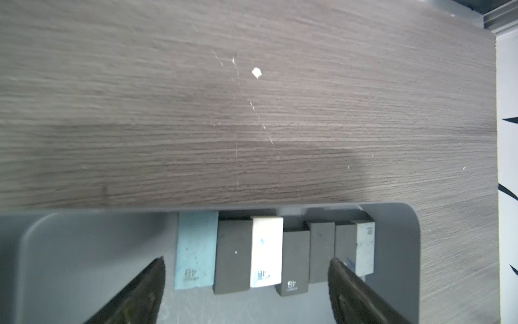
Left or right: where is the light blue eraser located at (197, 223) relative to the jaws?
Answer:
left
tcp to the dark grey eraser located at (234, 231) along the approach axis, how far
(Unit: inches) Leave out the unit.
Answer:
1.1
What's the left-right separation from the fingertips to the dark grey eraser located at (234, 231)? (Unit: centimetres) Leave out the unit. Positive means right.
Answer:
-1.2
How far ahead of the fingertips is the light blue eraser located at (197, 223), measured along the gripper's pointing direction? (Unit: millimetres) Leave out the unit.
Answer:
24
